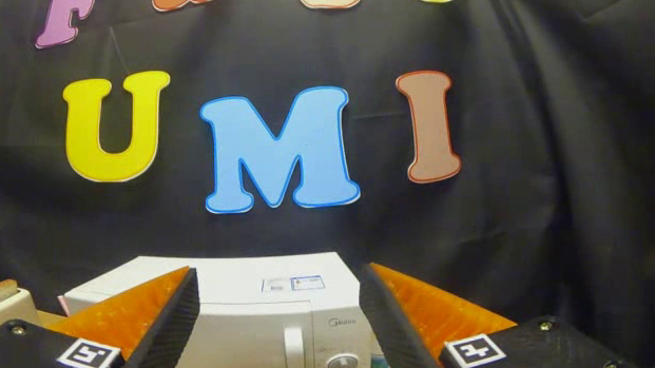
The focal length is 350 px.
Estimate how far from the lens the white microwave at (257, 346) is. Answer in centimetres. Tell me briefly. Maybe 36.0 centimeters.
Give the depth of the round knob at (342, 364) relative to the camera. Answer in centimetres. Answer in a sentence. The round knob at (342, 364) sits about 37.3 centimeters away.
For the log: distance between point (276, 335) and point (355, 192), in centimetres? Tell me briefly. Close to 46.3 centimeters.
